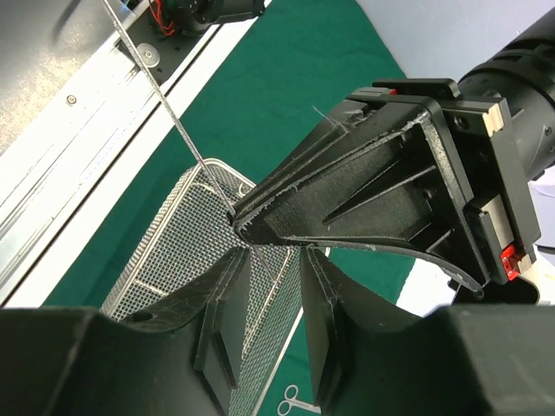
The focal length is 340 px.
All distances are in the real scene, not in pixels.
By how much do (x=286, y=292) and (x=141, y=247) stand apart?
0.775 feet

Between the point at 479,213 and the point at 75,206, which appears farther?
the point at 75,206

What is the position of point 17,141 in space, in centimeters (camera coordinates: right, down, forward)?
(-28.2, -7.1, 36.8)

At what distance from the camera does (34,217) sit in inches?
14.96

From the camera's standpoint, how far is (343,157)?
130mm

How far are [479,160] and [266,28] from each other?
1.613 ft

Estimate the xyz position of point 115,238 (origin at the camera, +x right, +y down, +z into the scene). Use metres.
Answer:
(-0.202, 0.040, 0.428)

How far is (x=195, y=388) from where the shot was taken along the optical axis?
0.062 meters

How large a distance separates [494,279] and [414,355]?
0.497 feet

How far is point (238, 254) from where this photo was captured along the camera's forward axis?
0.127m

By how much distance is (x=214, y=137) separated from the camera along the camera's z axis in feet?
1.623

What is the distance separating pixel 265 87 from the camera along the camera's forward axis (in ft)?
1.766

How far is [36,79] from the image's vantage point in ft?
1.235

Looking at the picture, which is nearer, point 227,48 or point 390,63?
point 227,48

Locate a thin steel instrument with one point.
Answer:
(181, 129)

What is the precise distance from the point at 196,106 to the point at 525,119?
414 mm

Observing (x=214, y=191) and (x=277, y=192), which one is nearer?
(x=277, y=192)

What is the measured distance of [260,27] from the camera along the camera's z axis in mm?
528
